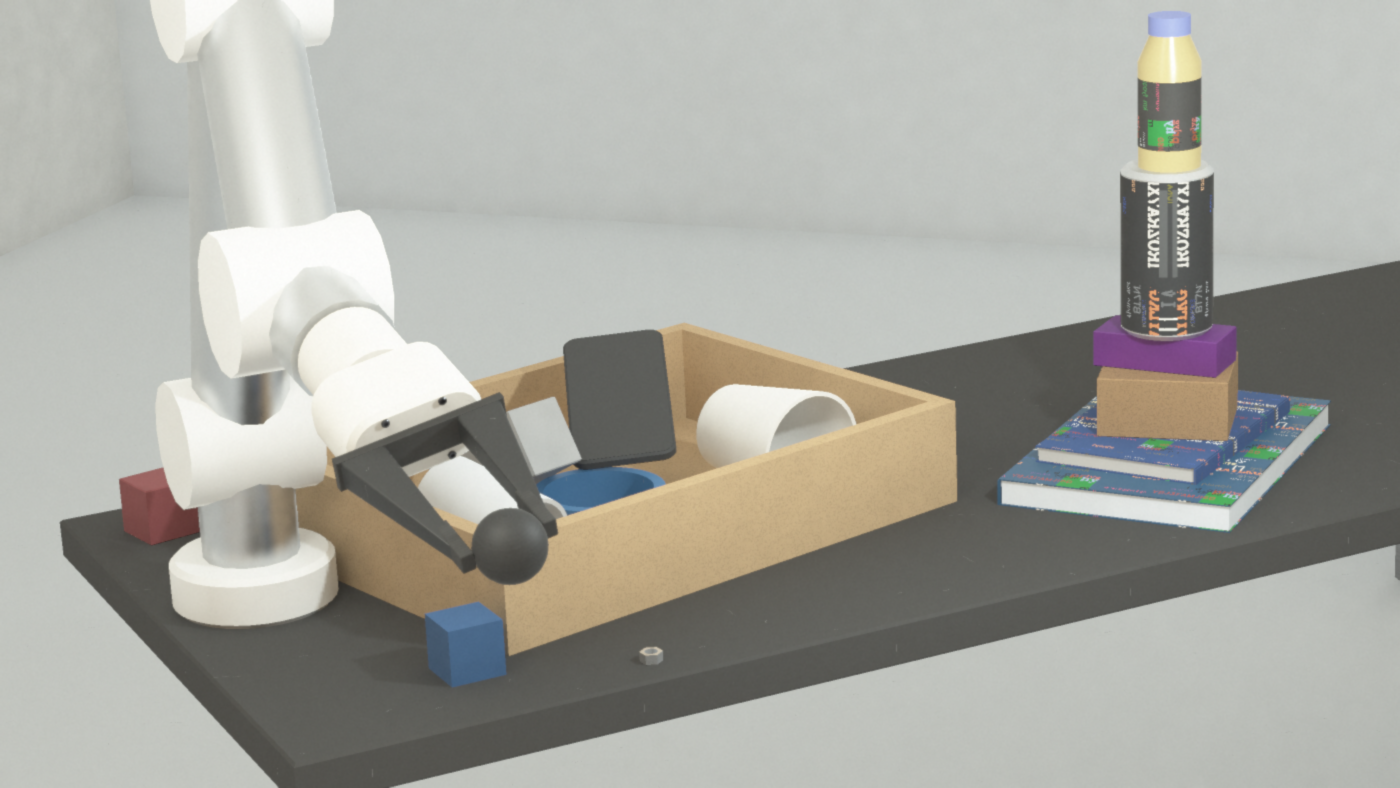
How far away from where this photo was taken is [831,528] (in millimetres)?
2151

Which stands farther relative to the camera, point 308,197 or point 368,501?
point 308,197

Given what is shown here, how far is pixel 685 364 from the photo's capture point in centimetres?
241.5

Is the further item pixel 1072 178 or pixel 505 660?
pixel 1072 178

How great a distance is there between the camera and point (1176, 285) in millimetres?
2210

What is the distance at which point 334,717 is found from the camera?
6.245 ft

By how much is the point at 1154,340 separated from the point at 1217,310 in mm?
436

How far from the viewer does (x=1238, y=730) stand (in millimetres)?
3571

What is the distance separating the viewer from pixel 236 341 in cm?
177.1

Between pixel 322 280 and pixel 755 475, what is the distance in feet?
1.421

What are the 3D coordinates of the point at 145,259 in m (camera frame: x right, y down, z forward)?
(-1.040, -0.252, 5.841)

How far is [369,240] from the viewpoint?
1.792m

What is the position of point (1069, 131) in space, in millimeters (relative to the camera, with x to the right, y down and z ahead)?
(661, -470, 5575)

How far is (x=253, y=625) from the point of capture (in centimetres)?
204.7

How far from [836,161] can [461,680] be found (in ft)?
12.740

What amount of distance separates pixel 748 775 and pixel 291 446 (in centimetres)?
156.3

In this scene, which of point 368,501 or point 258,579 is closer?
point 368,501
